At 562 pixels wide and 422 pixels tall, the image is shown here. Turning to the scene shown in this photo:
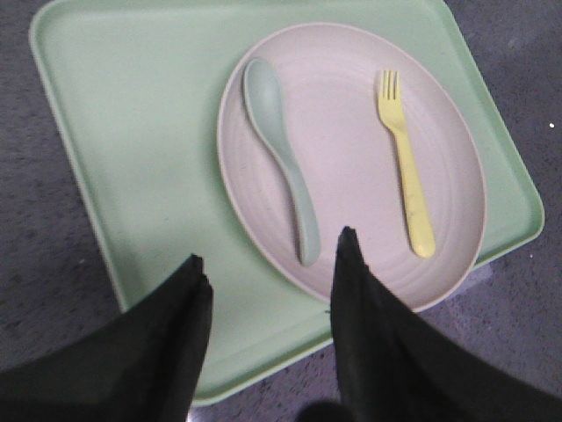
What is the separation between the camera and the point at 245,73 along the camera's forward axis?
11.45 inches

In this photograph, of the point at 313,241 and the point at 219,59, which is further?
the point at 219,59

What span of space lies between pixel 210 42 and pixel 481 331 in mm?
305

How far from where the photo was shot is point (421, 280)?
1.051 ft

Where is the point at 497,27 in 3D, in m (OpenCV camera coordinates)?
(0.237, -0.180, 0.477)

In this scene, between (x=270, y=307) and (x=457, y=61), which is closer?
(x=270, y=307)

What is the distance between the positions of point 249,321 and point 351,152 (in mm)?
153

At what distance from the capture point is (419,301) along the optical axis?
0.301 meters

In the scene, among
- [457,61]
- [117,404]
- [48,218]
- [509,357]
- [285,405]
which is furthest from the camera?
[457,61]

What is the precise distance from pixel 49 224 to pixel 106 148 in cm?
5.5

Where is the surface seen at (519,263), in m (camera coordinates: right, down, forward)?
(0.209, 0.063, 0.383)

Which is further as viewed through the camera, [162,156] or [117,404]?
[162,156]

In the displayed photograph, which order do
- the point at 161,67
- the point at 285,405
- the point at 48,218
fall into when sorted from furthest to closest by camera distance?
the point at 161,67, the point at 285,405, the point at 48,218

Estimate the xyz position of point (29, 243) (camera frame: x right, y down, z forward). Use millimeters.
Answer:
(-137, 28, 236)

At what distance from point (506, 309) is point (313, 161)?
0.206 metres

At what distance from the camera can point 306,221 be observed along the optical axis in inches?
11.35

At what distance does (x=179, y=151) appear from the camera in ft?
0.928

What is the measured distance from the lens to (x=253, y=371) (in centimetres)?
26.0

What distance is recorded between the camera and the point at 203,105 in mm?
299

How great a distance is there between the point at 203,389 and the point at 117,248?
0.094 metres

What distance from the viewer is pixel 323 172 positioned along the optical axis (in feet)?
1.064

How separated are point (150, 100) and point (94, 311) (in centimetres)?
13.5

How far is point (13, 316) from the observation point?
0.223 metres
